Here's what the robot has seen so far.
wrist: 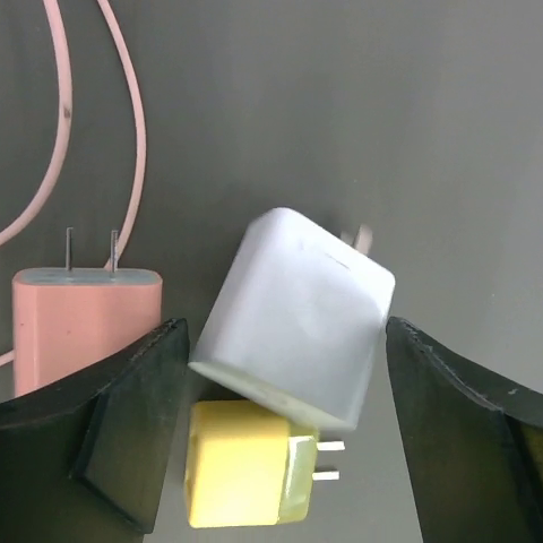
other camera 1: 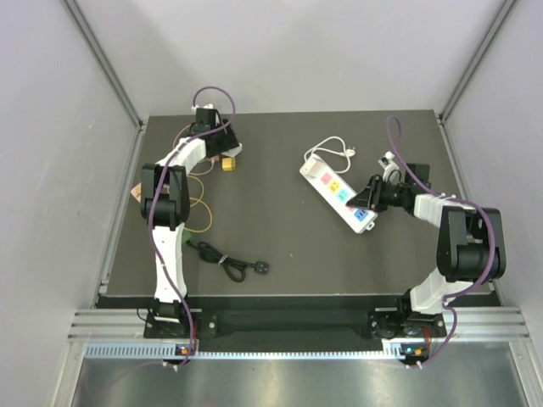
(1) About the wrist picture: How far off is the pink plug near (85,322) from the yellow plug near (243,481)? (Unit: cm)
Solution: approximately 7.3 centimeters
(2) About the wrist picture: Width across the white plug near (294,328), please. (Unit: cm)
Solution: approximately 5.3 centimeters
